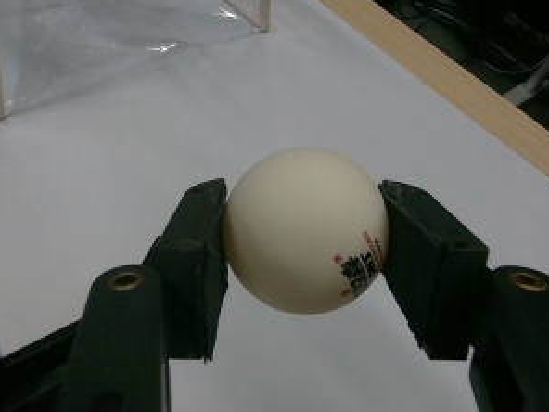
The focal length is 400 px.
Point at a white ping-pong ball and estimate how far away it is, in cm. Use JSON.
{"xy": [305, 229], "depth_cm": 7.9}
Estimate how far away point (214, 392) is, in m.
0.202
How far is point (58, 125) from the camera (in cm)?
28.0
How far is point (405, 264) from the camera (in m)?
0.083
